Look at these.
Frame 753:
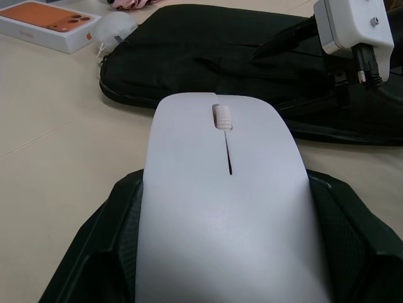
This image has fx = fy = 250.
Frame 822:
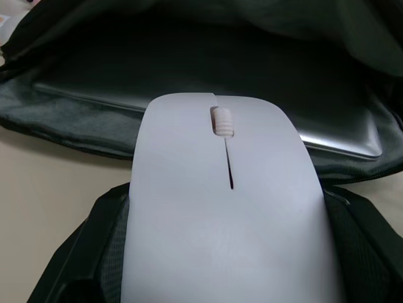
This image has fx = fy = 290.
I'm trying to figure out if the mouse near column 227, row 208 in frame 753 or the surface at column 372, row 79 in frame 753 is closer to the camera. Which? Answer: the mouse near column 227, row 208 in frame 753
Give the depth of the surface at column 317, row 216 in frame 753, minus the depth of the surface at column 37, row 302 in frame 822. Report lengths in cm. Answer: 2 centimetres
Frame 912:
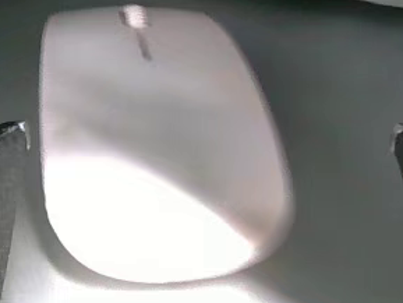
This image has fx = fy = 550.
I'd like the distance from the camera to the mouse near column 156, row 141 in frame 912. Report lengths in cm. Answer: roughly 12 centimetres
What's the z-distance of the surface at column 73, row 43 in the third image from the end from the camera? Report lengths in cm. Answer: roughly 38 centimetres
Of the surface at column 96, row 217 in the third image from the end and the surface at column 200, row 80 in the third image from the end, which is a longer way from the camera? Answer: the surface at column 200, row 80 in the third image from the end
